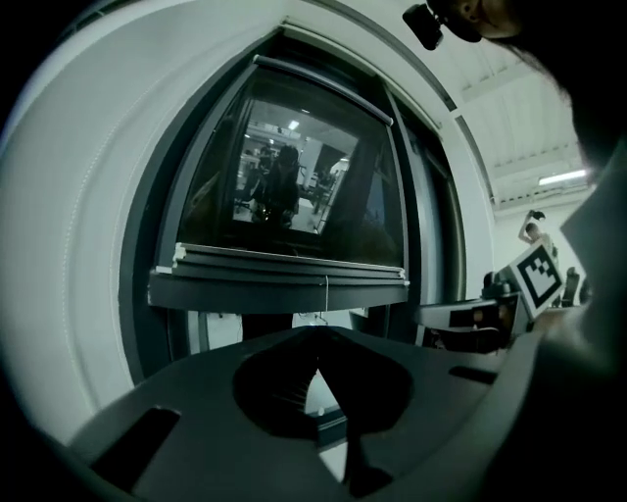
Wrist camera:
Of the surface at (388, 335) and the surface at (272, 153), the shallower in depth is the surface at (272, 153).
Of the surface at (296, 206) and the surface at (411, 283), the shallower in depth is the surface at (296, 206).
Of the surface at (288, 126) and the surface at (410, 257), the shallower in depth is the surface at (288, 126).
